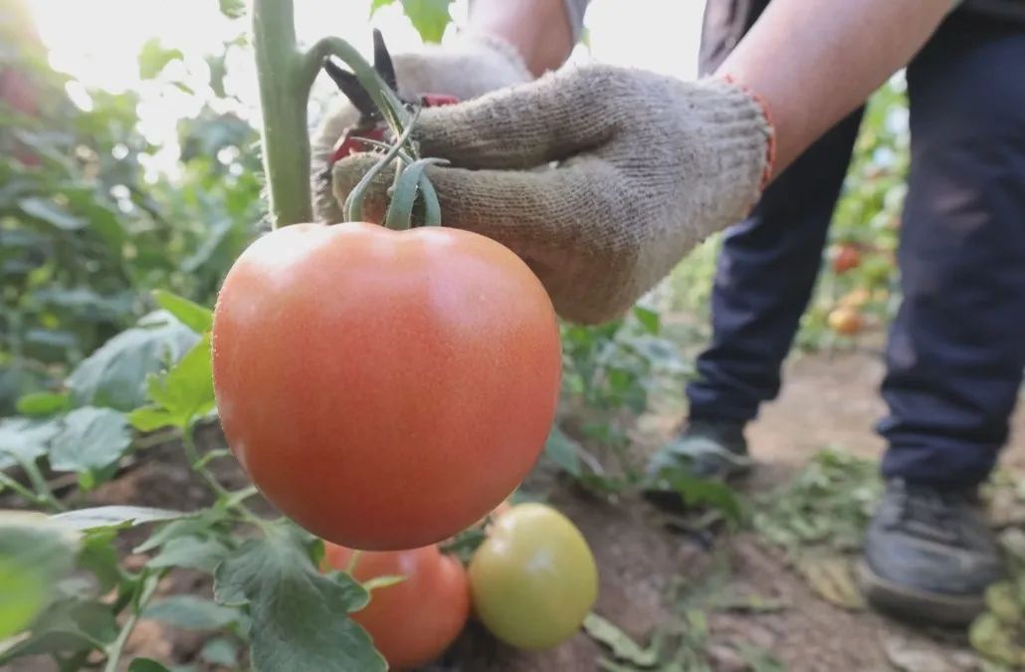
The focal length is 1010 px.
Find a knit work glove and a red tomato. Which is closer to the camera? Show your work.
Knit work glove: at (596, 178), depth ≈ 38.9 cm
Red tomato: at (385, 376), depth ≈ 28.5 cm
Compare the depths: 28.5 < 38.9
Closer: red tomato
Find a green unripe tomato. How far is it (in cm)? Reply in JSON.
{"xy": [533, 577], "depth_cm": 45.3}
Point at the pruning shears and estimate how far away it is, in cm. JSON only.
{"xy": [367, 104], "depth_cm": 35.7}
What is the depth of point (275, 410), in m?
0.289
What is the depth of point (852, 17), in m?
0.465
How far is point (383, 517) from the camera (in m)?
0.297
